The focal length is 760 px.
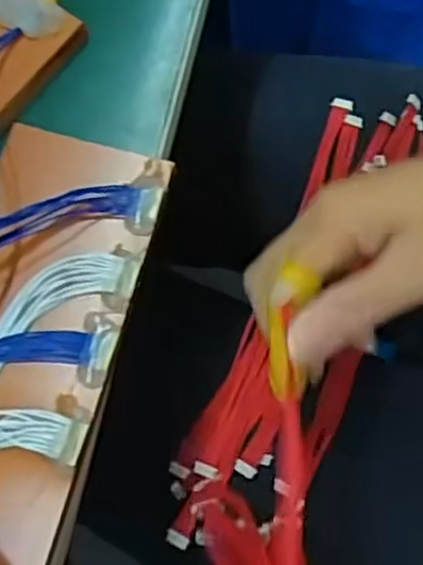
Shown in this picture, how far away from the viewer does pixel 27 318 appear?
305 mm

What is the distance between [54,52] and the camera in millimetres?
337

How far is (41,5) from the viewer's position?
33.8 centimetres

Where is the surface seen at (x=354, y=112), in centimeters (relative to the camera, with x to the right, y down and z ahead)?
(8.6, -10.2, 44.8)

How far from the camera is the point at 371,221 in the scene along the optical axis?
326 millimetres

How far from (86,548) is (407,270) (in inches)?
10.68

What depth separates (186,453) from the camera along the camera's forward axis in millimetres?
438

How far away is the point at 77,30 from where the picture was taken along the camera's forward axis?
33.8 cm

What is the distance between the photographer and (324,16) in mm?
729

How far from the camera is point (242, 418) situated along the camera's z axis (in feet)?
1.433

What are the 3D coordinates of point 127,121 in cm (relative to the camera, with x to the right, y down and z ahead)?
(-3.8, -7.2, 33.6)

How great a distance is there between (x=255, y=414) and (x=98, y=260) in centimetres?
16.5

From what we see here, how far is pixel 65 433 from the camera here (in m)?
0.294

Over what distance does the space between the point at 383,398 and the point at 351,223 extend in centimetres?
17.5

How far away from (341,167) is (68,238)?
0.198 m

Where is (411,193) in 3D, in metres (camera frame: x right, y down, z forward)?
(0.086, -0.038, 0.325)
